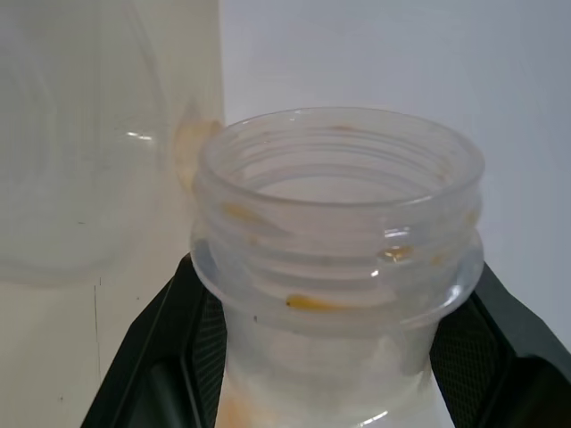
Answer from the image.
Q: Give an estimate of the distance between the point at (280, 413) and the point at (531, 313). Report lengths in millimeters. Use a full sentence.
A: The point at (531, 313) lies at a distance from the point at (280, 413) of about 59 mm.
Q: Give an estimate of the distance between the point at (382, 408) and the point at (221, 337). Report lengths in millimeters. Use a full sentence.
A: The point at (221, 337) lies at a distance from the point at (382, 408) of about 44 mm.
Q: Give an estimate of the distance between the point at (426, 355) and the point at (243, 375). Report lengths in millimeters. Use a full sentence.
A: The point at (243, 375) lies at a distance from the point at (426, 355) of about 42 mm.
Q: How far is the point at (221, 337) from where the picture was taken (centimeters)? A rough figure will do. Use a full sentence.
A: Along the camera's viewing axis, the point at (221, 337) is 7 cm out.
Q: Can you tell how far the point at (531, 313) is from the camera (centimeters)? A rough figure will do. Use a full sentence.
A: The point at (531, 313) appears at a camera distance of 6 cm.
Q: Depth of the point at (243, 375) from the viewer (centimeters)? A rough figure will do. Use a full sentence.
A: Seen from the camera, the point at (243, 375) lies at a depth of 8 cm.
